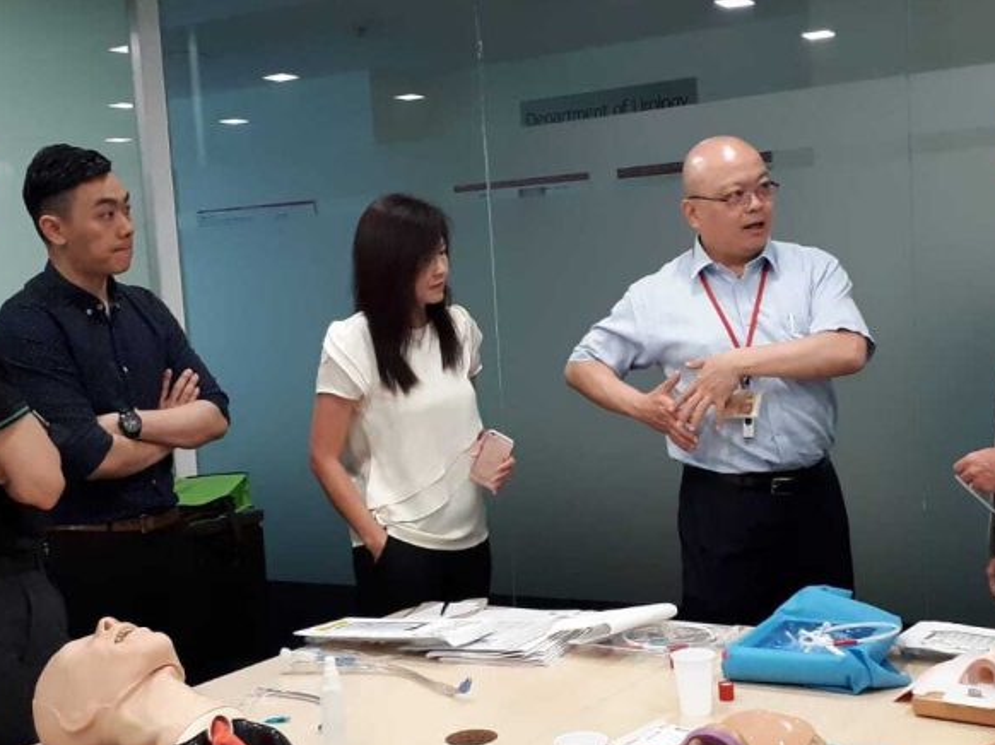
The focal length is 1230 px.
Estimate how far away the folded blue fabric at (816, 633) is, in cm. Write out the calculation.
Endpoints: (722, 659), (909, 677)
Actual size ≈ 31.5 cm
Size in pixels = √((909 − 722)² + (677 − 659)²) = 188 px
Distance = focal length × actual size / size in pixels = 1230 × 31.5 / 188 = 206.1 cm
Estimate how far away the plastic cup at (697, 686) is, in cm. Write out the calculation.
Endpoints: (689, 646), (701, 723)
Actual size ≈ 12.1 cm
Size in pixels = √((701 − 689)² + (723 − 646)²) = 78 px
Distance = focal length × actual size / size in pixels = 1230 × 12.1 / 78 = 190.8 cm
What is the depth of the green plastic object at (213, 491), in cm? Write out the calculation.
Endpoints: (175, 490), (250, 490)
Actual size ≈ 27.9 cm
Size in pixels = 250 − 175 = 75 px
Distance = focal length × actual size / size in pixels = 1230 × 27.9 / 75 = 457.6 cm
